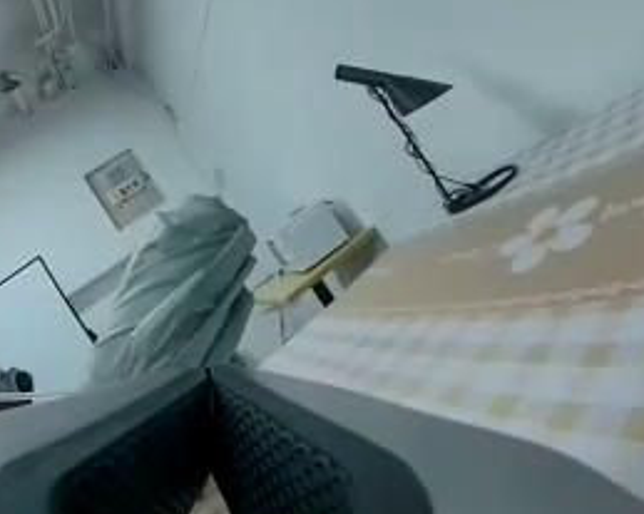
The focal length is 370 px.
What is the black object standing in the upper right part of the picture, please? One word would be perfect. Lamp
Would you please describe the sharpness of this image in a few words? Rather soft and slightly blurry
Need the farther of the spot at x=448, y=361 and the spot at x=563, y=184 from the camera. the spot at x=563, y=184
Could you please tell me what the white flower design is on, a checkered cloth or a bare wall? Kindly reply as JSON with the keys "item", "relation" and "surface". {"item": "white flower design", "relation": "on", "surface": "checkered cloth"}
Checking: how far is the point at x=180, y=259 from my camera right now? 21.9 centimeters
